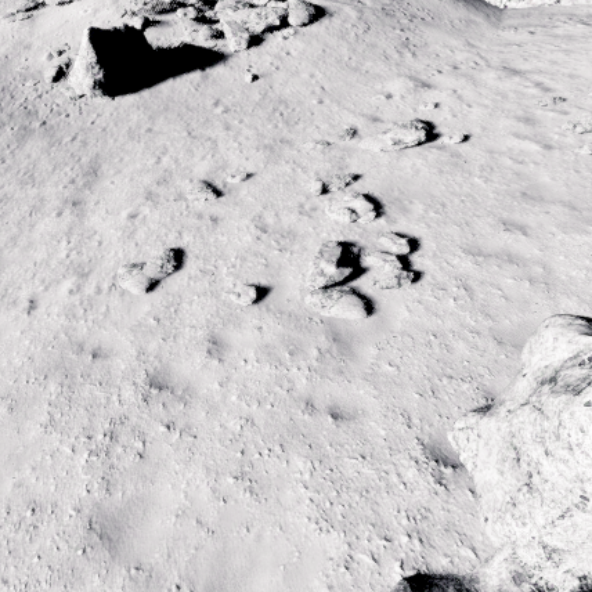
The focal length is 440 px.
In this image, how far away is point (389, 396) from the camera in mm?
6240

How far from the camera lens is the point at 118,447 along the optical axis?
613cm

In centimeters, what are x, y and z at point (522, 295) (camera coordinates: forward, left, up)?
(735, -363, 2)

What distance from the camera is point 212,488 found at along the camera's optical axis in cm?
555

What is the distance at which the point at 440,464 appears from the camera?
5.48 meters

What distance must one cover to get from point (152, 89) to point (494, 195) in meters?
13.4

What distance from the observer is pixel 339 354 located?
6880 millimetres

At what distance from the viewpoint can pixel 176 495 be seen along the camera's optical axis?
5.54 m

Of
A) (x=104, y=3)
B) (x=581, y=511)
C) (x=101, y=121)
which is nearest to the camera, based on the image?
(x=581, y=511)

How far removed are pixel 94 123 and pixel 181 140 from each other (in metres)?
3.95

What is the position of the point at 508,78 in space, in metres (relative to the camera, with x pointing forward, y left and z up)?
(14.76, -6.93, 7.17)

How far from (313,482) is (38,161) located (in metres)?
13.2

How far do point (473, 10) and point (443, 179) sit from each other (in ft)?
54.6

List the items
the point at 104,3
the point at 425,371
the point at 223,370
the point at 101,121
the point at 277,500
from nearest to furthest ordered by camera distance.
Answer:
the point at 277,500, the point at 425,371, the point at 223,370, the point at 101,121, the point at 104,3

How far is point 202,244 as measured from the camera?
31.2 ft

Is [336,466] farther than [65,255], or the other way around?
[65,255]

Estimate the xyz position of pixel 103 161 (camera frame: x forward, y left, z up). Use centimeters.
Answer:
(1317, 592, 413)

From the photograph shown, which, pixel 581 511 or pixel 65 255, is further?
pixel 65 255

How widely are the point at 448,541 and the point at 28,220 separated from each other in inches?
452

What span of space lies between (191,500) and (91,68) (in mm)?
15885

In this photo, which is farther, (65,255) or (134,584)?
(65,255)

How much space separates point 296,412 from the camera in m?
6.22

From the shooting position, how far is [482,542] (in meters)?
4.82
